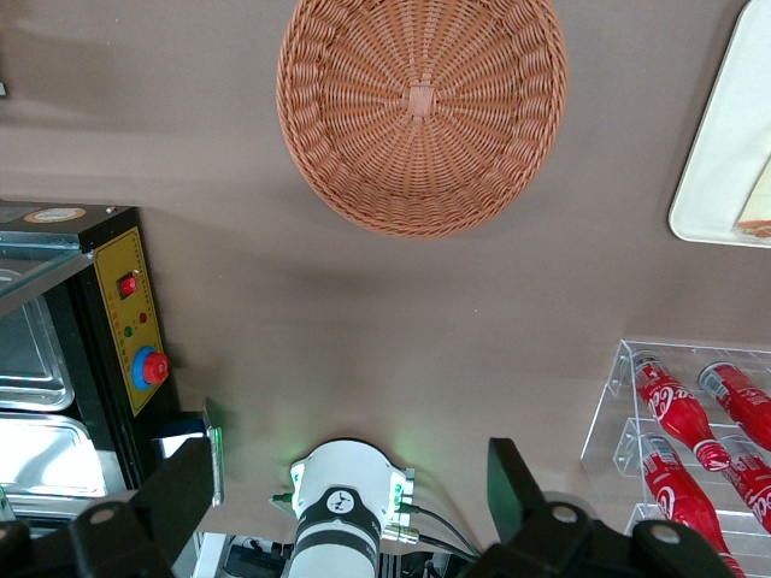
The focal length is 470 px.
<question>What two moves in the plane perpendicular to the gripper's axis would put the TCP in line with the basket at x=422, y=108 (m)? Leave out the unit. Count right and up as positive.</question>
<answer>0.051, 0.196</answer>
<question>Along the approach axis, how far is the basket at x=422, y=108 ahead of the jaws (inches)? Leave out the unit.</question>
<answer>15.3</answer>
